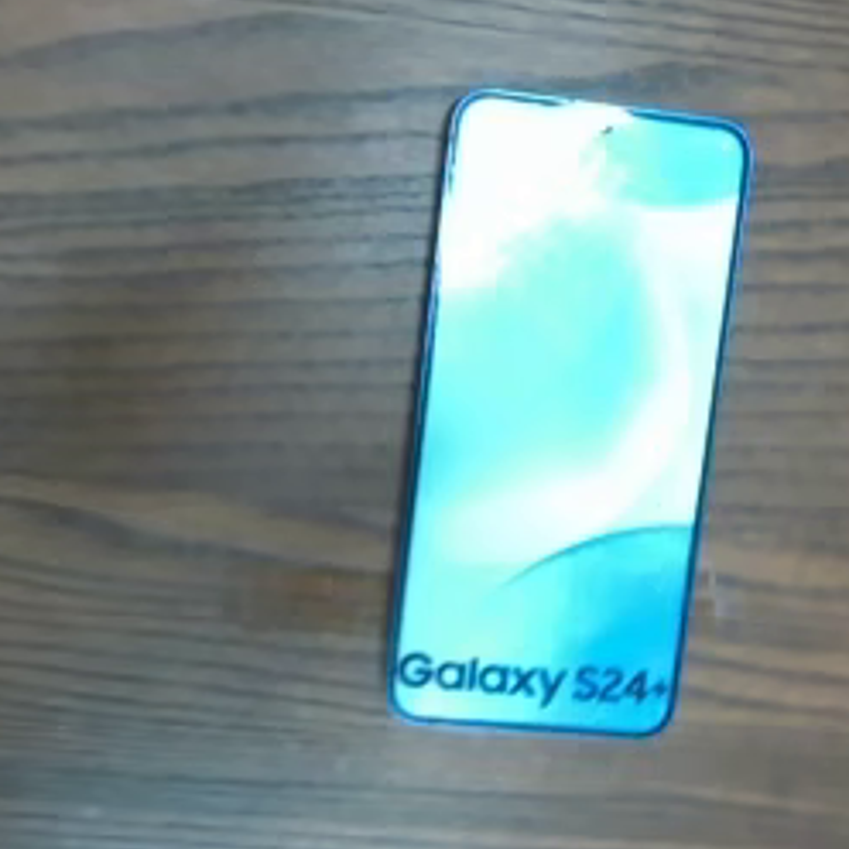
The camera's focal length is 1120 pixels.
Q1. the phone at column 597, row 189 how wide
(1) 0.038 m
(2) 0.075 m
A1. (2) 0.075 m

